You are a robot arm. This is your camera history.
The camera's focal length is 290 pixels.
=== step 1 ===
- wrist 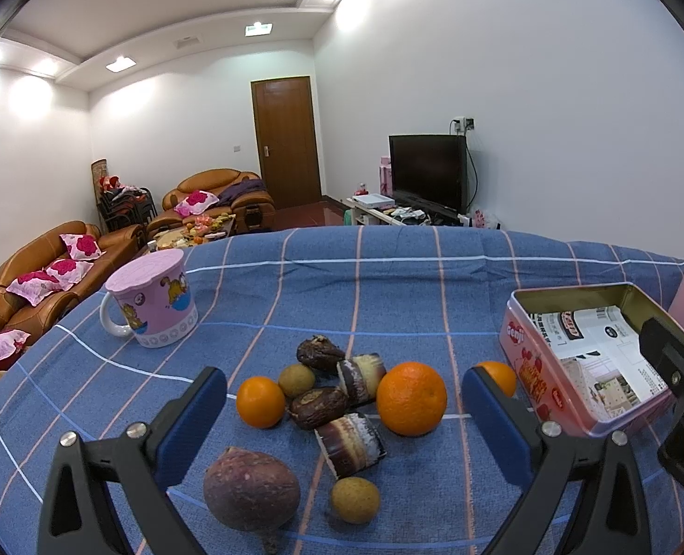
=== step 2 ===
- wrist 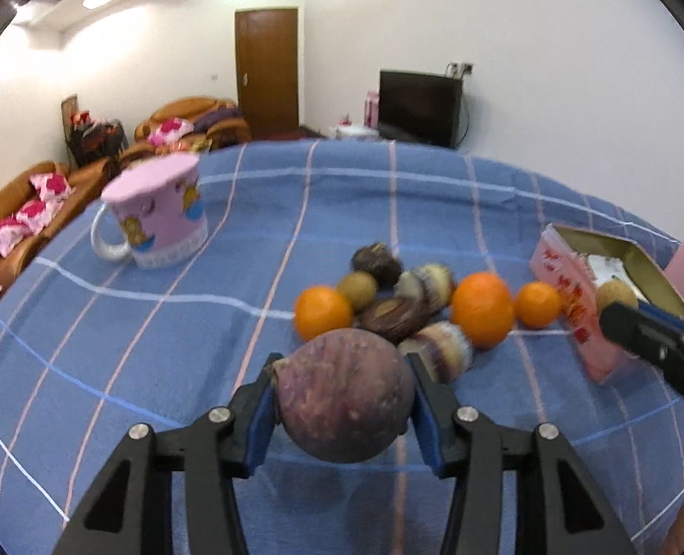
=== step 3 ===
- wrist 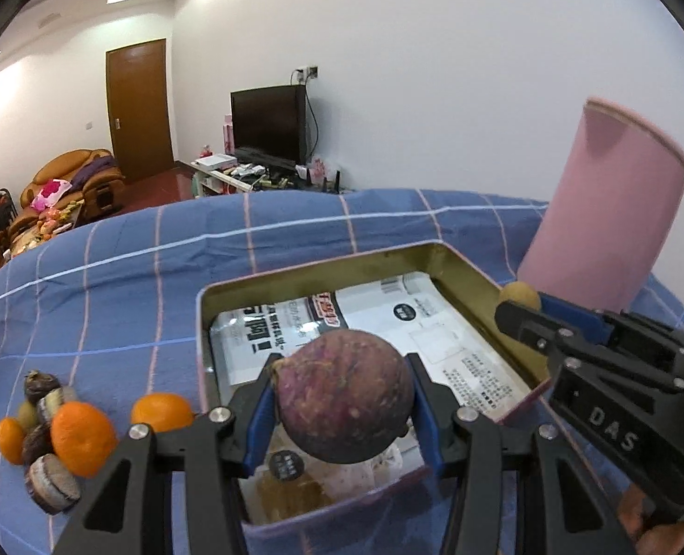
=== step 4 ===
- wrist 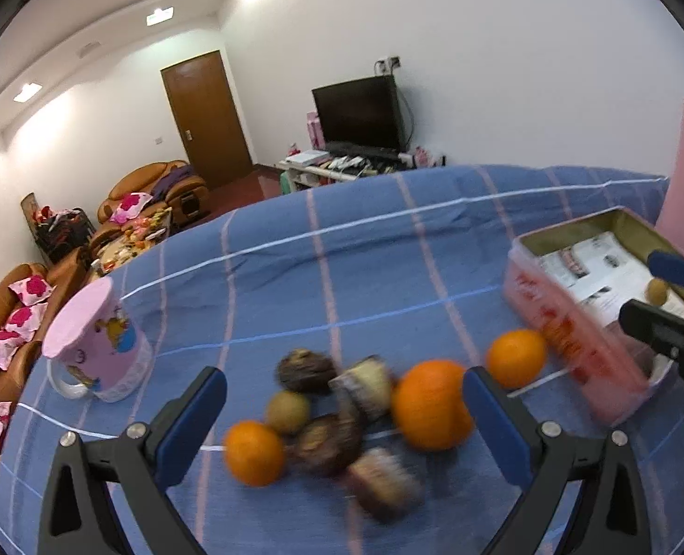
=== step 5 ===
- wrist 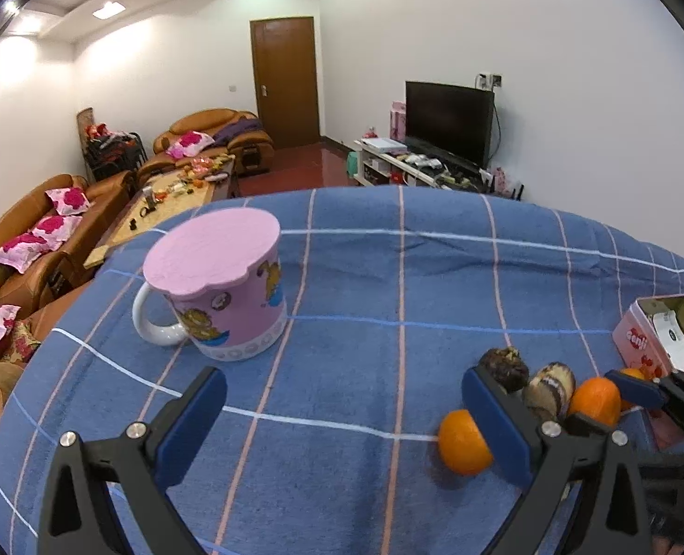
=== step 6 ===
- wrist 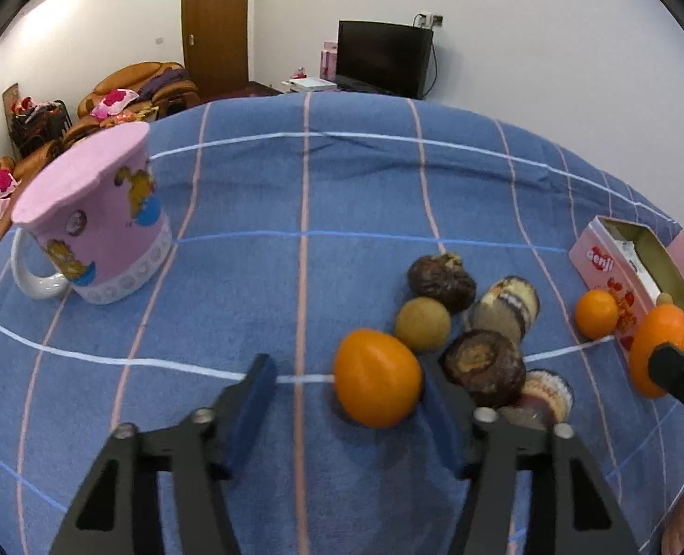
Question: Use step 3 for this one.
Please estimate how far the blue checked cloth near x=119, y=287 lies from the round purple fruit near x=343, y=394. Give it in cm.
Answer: approx. 24.5 cm

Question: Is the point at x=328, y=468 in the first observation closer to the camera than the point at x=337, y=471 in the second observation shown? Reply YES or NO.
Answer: NO

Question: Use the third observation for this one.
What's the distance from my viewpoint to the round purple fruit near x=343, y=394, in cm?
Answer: approx. 7.9 cm

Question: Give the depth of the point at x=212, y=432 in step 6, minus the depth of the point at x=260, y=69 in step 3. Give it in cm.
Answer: -146.3 cm

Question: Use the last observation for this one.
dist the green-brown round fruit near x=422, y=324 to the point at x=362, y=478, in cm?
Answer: approx. 7.1 cm

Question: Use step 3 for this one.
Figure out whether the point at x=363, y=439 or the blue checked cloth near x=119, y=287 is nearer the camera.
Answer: the point at x=363, y=439

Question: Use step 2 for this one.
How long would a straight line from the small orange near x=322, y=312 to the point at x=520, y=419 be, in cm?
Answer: approx. 13.4 cm

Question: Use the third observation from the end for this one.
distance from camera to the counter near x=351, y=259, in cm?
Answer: approx. 24.9 cm

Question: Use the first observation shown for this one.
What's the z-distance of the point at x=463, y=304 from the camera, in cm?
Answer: approx. 27.5 cm

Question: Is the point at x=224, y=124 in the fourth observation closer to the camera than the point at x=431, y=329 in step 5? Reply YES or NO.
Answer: NO

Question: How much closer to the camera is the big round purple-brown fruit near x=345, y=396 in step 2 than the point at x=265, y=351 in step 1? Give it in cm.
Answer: 16.9 cm

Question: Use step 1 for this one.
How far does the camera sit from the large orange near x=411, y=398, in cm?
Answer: approx. 15.1 cm

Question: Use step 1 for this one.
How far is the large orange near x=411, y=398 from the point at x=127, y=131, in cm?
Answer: approx. 476.6 cm

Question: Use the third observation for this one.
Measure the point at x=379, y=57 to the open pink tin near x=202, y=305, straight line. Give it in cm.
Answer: approx. 131.2 cm

